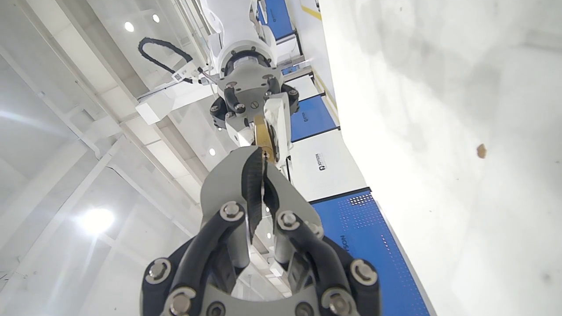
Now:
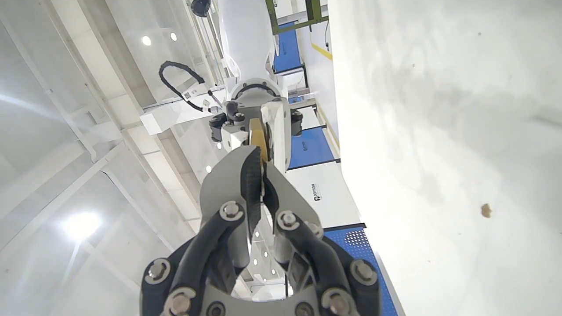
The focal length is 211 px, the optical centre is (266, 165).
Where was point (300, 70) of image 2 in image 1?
[293, 37]
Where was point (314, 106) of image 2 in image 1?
[311, 74]
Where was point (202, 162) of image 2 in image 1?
[205, 146]
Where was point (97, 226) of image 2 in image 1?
[113, 219]
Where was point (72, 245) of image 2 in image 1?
[90, 242]
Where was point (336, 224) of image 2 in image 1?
[343, 190]
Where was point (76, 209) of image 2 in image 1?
[90, 206]
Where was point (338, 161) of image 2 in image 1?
[339, 128]
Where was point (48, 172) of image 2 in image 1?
[56, 174]
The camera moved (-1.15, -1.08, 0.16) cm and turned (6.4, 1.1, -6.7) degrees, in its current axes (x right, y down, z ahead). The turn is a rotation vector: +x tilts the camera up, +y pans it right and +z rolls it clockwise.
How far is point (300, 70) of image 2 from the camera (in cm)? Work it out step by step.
In image 1: (293, 37)
Lens distortion: small
Corrected for the turn = (293, 37) rotated by (-6.4, -1.1, 6.7) degrees = (300, 71)
Shift in y = 71 - 70 = 1 px, too small to triangulate
Depth by eye ≈ 598.0 cm
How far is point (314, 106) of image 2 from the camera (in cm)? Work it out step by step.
In image 1: (311, 74)
Lens distortion: small
Corrected for the turn = (311, 74) rotated by (-6.4, -1.1, 6.7) degrees = (314, 106)
Shift in x = 314 - 314 = 0 px, too small to triangulate
Depth by eye ≈ 555.5 cm
